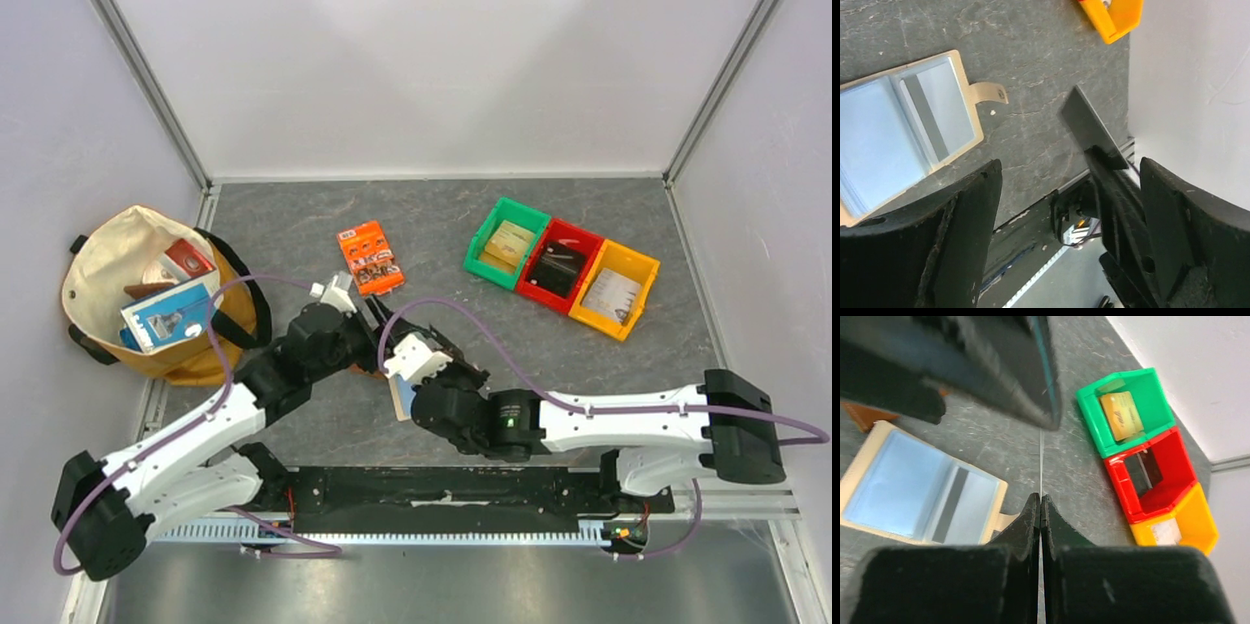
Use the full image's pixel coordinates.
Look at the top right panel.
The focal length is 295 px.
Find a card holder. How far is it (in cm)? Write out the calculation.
Position in the image: (900, 131)
Edge pixels: (864, 76), (928, 175)
Apparent size = sqrt((928 - 864)**2 + (175 - 76)**2) = 118 px
True size ~ 10.0 cm
Depth = focal length * true size / apparent size = 295 * 10.0 / 118 = 25.0 cm
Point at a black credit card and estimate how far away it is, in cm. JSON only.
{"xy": [1088, 124], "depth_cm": 19.4}
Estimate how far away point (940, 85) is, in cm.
27.8
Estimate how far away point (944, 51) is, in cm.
28.6
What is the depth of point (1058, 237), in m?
0.501
